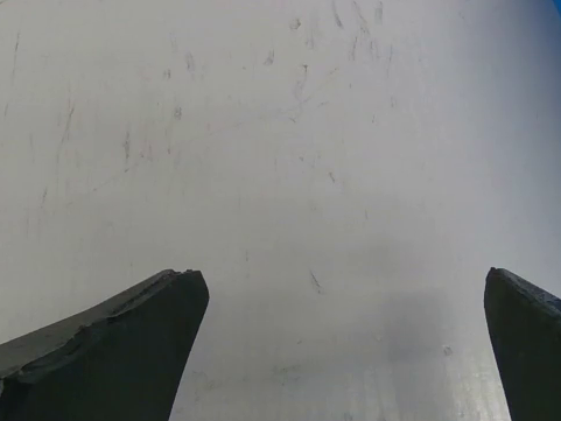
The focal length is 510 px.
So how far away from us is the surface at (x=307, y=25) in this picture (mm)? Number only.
240
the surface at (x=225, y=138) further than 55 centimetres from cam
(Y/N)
N
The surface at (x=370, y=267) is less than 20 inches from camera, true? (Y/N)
Y
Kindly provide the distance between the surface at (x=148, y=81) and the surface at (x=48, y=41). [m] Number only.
0.055
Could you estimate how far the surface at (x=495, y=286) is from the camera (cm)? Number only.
13.3
